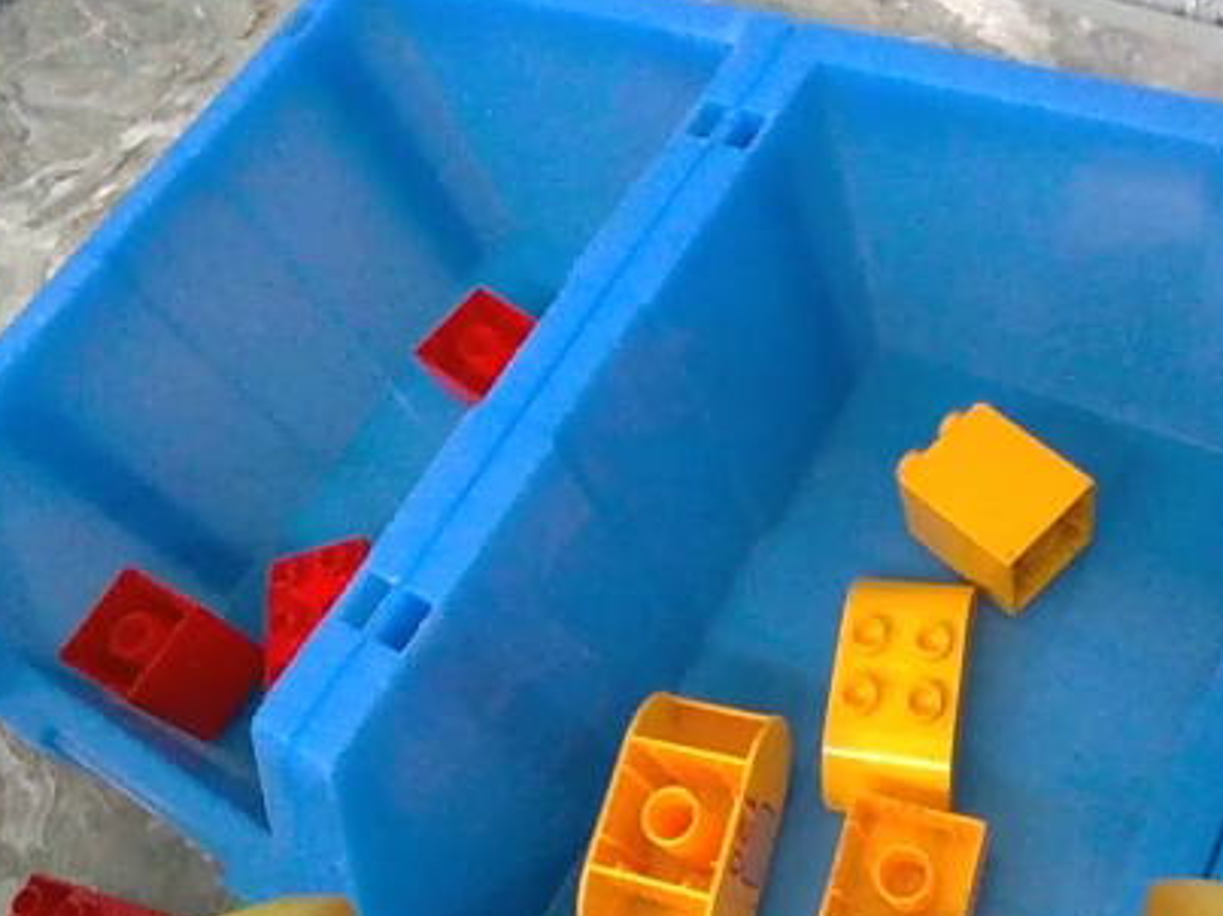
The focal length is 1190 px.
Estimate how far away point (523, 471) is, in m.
0.242
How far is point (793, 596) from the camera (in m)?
0.334
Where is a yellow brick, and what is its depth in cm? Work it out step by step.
Location: (993, 498)
Edge pixels: (928, 450), (1069, 560)
Size in pixels = sqrt((1069 - 928)^2 + (560 - 450)^2) = 179 px
Actual size ≈ 4.8 cm
Depth = focal length * actual size / size in pixels = 1190 * 4.8 / 179 = 31.9 cm
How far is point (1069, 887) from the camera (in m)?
0.280
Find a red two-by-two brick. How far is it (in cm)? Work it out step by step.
Location: (150, 641)
Edge pixels: (136, 704), (200, 604)
Size in pixels = sqrt((200 - 136)^2 + (704 - 604)^2) = 119 px
Actual size ≈ 3.1 cm
Depth = focal length * actual size / size in pixels = 1190 * 3.1 / 119 = 31.0 cm
